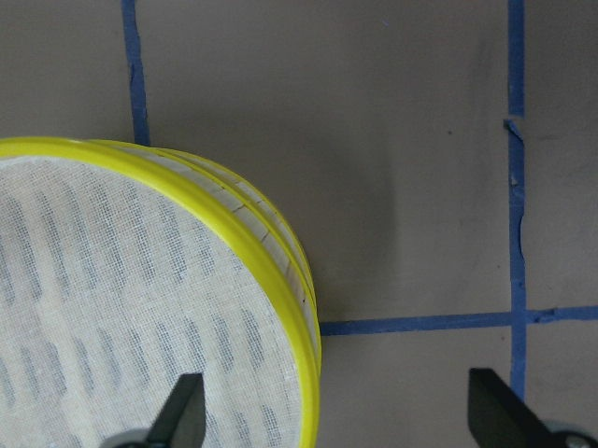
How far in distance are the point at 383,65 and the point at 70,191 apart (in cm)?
19.4

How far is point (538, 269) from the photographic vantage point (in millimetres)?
289

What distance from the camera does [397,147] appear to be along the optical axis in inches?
11.06

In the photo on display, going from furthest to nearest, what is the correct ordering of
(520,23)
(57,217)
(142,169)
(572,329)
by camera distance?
1. (572,329)
2. (520,23)
3. (57,217)
4. (142,169)

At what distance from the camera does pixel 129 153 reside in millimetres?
175

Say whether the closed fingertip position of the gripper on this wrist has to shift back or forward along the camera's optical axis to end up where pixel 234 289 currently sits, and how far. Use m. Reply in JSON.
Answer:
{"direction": "forward", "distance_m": 0.042}

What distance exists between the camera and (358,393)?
11.96 inches

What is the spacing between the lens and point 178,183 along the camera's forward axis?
17.0 centimetres

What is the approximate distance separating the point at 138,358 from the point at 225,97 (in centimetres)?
16.5

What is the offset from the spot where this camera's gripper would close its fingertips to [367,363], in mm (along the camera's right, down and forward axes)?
(34, 39, 141)

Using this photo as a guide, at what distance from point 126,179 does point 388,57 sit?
0.176m

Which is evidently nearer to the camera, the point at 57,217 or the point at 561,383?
the point at 57,217

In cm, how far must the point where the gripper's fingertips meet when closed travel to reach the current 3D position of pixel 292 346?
2.0

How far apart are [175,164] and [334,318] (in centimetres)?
15.5

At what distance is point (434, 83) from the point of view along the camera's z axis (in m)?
0.275

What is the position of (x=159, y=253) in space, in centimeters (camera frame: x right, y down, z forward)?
(-6.6, 1.4, 20.2)

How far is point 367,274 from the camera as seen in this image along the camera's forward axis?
0.959 feet

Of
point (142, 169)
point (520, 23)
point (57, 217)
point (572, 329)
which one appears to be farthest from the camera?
point (572, 329)

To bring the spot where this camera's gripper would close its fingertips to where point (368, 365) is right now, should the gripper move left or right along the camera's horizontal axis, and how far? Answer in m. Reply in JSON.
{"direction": "right", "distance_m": 0.035}

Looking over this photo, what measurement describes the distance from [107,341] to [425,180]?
207 mm

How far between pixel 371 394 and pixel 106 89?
271 millimetres

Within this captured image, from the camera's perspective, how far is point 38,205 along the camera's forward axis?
0.201 meters

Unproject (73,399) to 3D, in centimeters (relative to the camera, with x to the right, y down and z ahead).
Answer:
(-11.3, 8.7, 21.5)

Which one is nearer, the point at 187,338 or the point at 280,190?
the point at 187,338

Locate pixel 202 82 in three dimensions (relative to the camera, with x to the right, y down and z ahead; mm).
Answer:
(-63, -91, 278)

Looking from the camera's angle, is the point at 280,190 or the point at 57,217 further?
the point at 280,190

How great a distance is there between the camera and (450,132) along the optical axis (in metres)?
0.279
